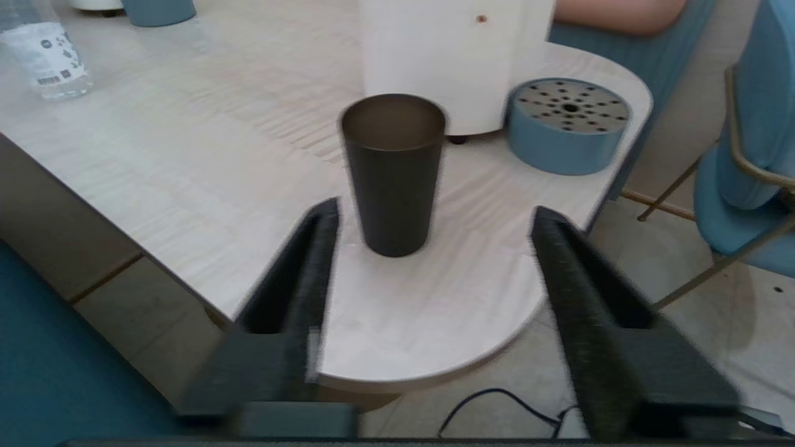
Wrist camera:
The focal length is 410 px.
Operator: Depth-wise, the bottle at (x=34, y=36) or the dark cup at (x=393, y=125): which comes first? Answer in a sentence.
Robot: Of the dark cup at (x=393, y=125) and the bottle at (x=34, y=36), the one nearer the lens is the dark cup.
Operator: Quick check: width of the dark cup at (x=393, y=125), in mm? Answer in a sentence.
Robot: The physical width of the dark cup at (x=393, y=125) comes out to 70 millimetres.
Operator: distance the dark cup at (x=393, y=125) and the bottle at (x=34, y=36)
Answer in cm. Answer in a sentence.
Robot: distance from the dark cup at (x=393, y=125) to the bottle at (x=34, y=36) is roughly 57.8 centimetres
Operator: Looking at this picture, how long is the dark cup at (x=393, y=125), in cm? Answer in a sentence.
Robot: Measured along its longest side, the dark cup at (x=393, y=125) is about 13.6 centimetres.
